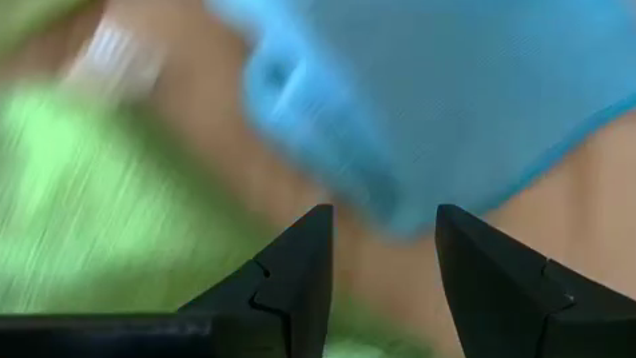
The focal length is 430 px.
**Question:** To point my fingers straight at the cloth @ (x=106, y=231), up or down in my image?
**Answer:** down

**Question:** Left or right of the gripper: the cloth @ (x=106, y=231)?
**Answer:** left

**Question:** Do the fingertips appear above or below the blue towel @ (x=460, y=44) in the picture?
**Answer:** below

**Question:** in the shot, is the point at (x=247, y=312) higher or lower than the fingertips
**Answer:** lower

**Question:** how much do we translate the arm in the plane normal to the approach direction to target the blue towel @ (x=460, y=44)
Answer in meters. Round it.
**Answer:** right by 0.04, up by 0.03

